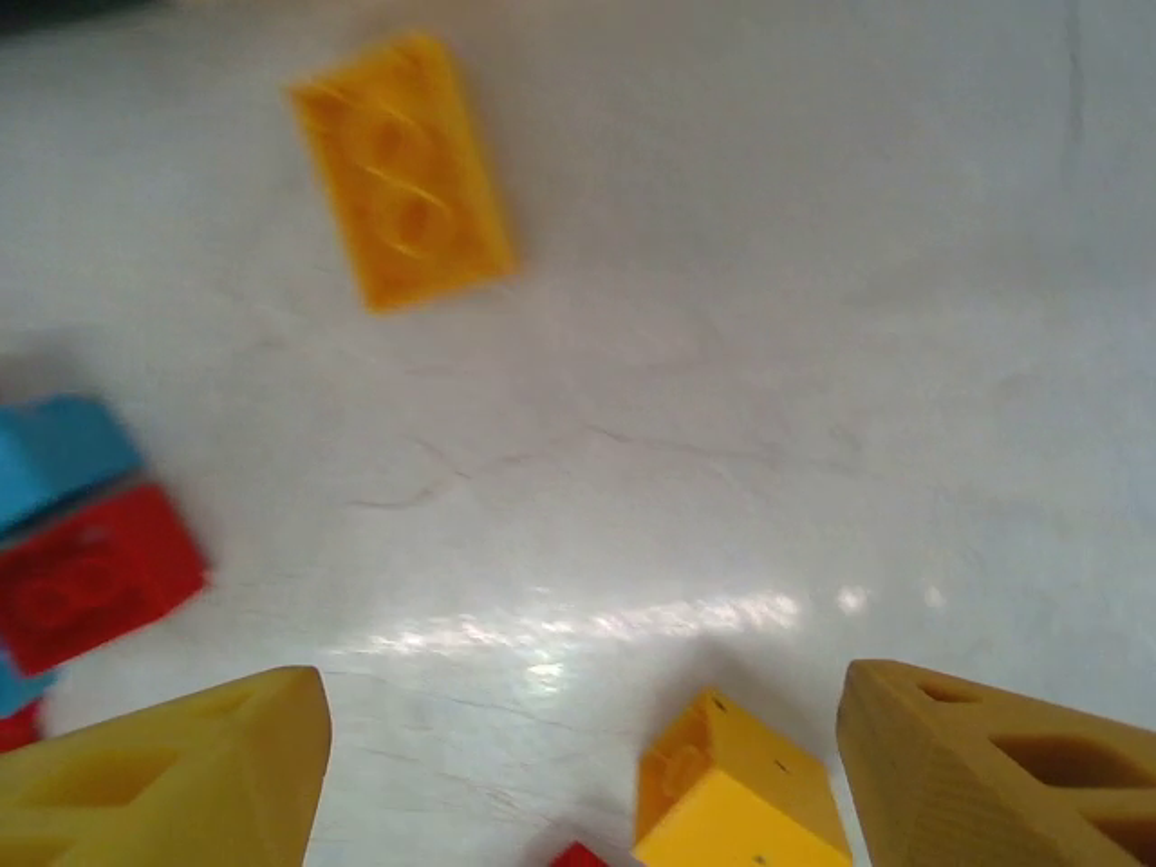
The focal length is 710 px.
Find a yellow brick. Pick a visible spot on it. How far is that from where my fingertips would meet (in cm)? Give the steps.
Where the fingertips would meet: at (580, 703), depth ≈ 9.3 cm
Yellow brick: at (728, 793), depth ≈ 15.4 cm
Forward = object depth − fingertip depth = 15.4 − 9.3 = 6.1 cm
Right of the fingertips ≈ 3.3 cm
Down from the fingertips ≈ 4.3 cm
Straight-line distance = √(forward² + right² + down²) = √(6.1² + 3.3² + 4.3²) = 8.2 cm
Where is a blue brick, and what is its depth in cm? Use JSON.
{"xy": [65, 447], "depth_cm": 16.9}
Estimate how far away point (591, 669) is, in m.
0.186
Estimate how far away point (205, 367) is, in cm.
18.0
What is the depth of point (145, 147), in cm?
16.8
